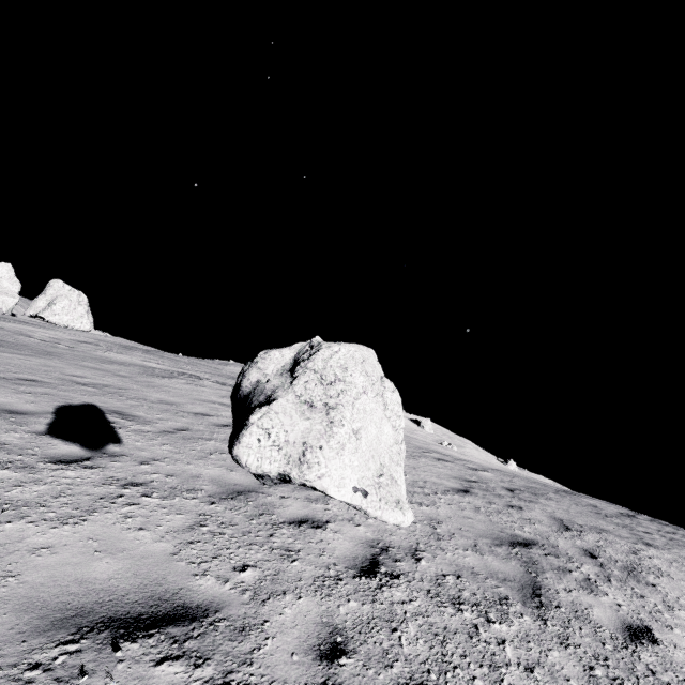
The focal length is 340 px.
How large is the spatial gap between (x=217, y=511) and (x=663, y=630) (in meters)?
5.74

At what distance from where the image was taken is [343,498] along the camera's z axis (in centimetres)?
120

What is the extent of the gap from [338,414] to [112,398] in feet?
30.2

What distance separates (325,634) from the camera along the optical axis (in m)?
2.79

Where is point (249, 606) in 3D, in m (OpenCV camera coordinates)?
(-0.78, 2.21, 2.87)

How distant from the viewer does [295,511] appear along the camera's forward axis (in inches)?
193

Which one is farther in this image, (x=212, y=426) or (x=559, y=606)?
(x=212, y=426)

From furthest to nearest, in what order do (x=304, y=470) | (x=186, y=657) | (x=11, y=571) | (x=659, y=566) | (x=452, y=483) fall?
(x=452, y=483)
(x=659, y=566)
(x=11, y=571)
(x=186, y=657)
(x=304, y=470)

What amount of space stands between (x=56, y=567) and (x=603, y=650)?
527 cm

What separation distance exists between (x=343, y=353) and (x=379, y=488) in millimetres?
565

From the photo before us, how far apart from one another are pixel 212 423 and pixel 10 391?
3947mm

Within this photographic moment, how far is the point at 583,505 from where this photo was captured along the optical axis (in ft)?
36.1

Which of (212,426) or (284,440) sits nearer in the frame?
(284,440)

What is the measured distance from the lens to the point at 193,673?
217cm

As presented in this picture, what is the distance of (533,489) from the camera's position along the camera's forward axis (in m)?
11.5

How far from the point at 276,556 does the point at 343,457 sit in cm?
316

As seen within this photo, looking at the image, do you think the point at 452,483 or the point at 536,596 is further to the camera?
the point at 452,483

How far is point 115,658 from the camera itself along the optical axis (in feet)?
7.00

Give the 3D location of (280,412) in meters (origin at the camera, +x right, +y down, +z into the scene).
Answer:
(-0.24, 0.27, 1.33)

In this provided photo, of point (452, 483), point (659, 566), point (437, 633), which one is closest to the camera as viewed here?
point (437, 633)

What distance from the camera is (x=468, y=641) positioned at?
3.17m

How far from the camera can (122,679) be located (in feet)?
6.64

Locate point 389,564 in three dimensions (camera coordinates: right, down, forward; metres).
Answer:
(0.56, 2.69, 4.15)
